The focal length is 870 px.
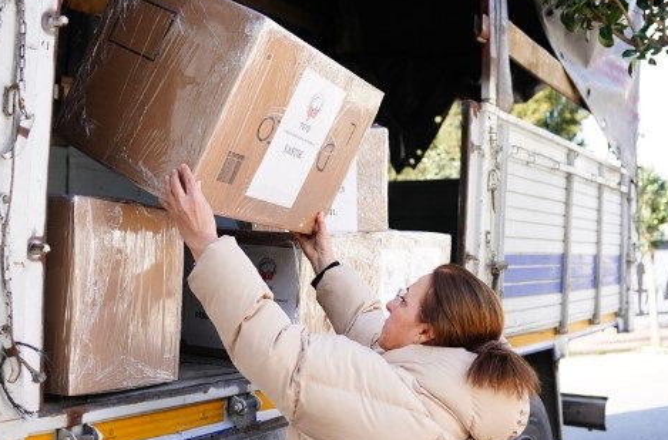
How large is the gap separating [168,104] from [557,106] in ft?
33.9

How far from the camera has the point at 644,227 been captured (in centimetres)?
1548

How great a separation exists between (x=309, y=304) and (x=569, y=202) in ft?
7.82

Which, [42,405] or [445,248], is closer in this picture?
[42,405]

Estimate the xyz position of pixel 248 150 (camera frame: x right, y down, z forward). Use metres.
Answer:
(-0.22, -0.18, 2.25)

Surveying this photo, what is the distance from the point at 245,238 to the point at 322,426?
4.07 ft

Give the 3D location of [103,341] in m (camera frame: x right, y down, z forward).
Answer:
(-0.58, 0.31, 2.18)

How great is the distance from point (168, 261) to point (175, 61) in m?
0.55

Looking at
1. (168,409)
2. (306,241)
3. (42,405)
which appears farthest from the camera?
(306,241)

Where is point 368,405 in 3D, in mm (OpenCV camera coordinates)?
(70, 379, 1785)

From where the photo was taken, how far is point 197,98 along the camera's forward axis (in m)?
2.16

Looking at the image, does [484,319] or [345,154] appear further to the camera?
[345,154]

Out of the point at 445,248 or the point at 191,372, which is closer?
the point at 191,372

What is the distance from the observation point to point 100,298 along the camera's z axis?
85.6 inches

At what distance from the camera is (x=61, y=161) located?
12.2ft

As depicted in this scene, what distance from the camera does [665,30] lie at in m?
4.41

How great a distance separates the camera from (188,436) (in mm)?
2373

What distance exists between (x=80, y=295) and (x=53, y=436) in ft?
1.14

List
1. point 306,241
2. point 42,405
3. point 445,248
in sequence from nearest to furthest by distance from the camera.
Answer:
point 42,405
point 306,241
point 445,248

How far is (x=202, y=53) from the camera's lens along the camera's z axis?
2172 mm

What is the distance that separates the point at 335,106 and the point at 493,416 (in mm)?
1039

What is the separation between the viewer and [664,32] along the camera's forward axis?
4.41 metres

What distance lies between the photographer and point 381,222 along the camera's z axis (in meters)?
3.25
